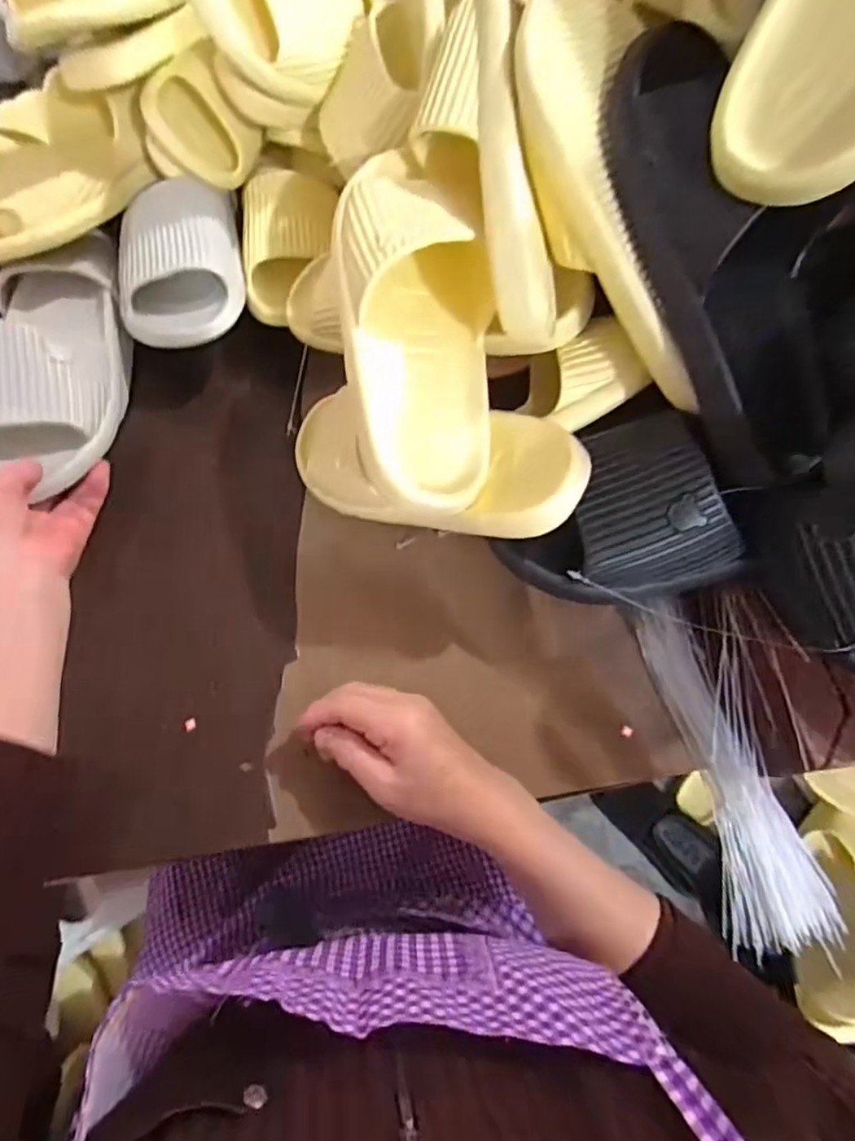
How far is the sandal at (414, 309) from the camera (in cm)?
38.6
